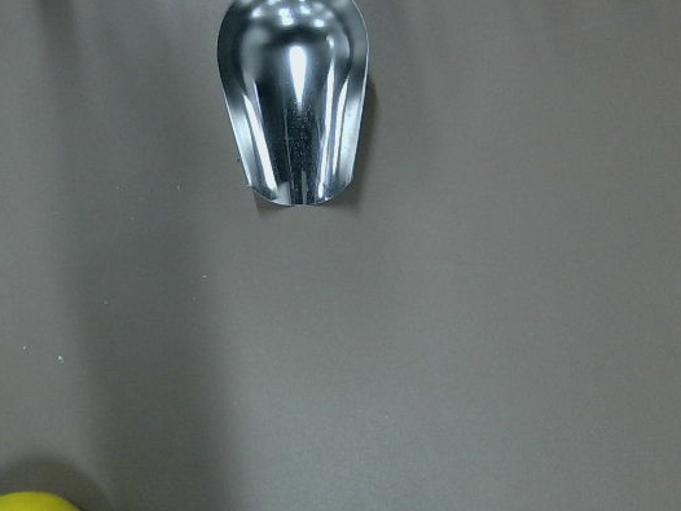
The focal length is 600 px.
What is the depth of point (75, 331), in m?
0.412
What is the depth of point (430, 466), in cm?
38.8
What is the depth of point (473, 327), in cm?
39.3
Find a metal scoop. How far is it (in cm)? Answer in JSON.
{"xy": [295, 83], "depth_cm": 38.2}
